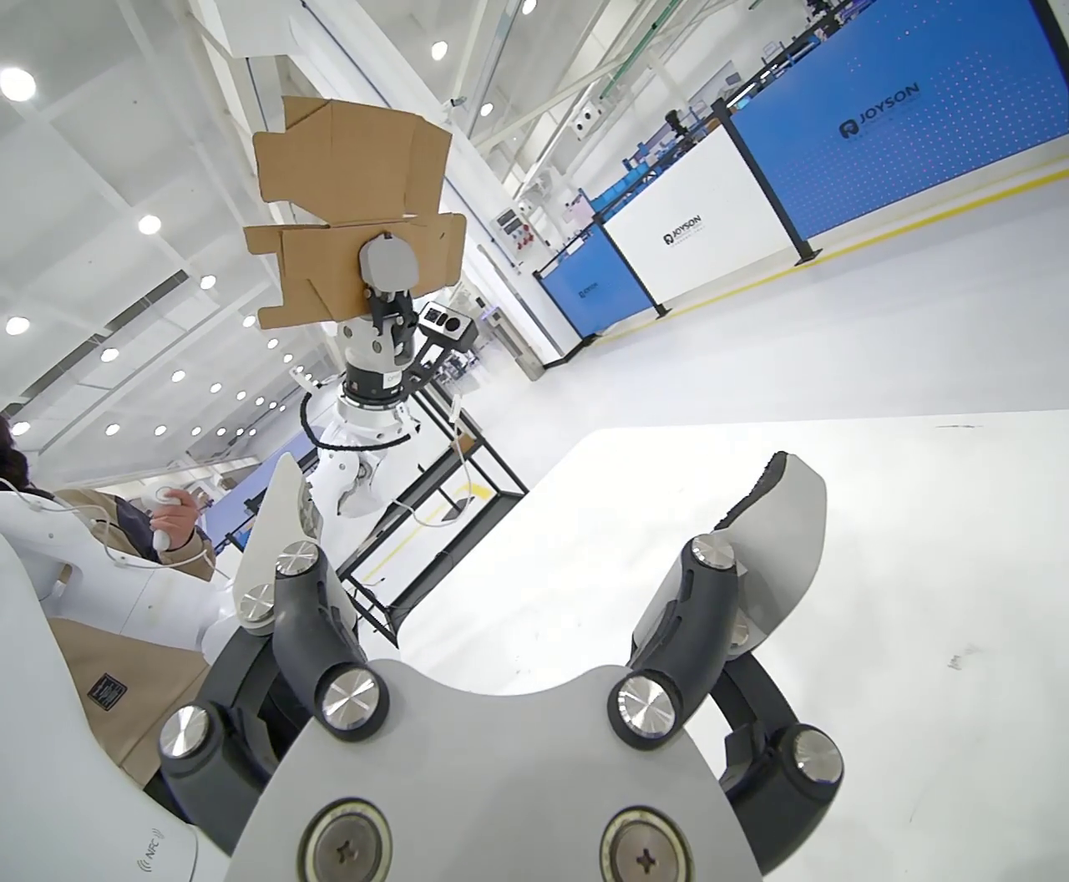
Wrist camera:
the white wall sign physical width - 3.4 feet
